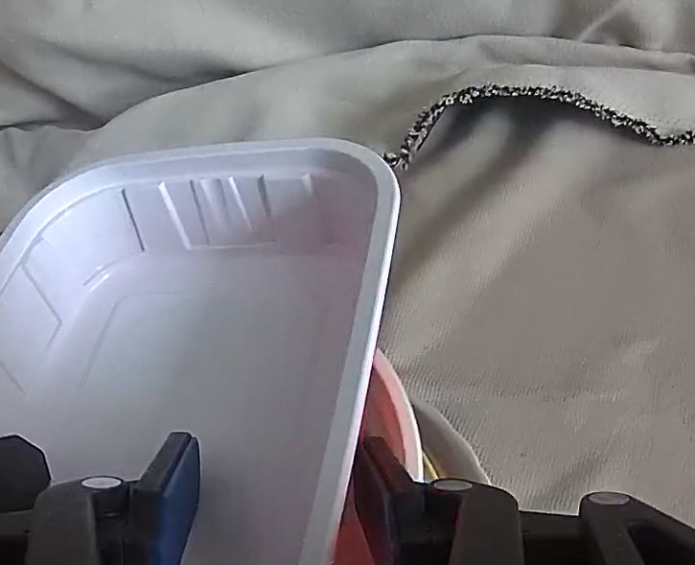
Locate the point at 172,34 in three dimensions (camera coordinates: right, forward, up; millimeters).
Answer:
(-127, 498, 185)

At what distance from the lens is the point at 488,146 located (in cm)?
41.6

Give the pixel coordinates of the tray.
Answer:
[166,346]

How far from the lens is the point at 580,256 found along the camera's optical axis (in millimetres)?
348

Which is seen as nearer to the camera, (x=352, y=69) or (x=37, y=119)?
(x=352, y=69)

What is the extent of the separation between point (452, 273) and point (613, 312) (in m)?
0.083

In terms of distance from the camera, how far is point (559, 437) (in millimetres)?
285

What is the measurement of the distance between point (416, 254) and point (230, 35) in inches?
9.48

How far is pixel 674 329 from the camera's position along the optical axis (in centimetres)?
30.6

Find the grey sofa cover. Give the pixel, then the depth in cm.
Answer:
[645,356], 30.1 cm

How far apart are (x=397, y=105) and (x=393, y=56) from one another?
1.75 inches

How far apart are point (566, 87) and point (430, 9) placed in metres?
0.126

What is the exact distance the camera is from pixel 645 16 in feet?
1.405

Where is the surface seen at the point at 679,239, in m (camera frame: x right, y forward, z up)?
(0.171, 0.340, 0.022)

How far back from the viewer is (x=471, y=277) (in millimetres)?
354

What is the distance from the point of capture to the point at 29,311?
17.8cm

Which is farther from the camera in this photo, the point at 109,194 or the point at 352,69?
the point at 352,69

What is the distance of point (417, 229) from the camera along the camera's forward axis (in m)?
0.387

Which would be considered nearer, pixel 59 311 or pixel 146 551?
pixel 146 551
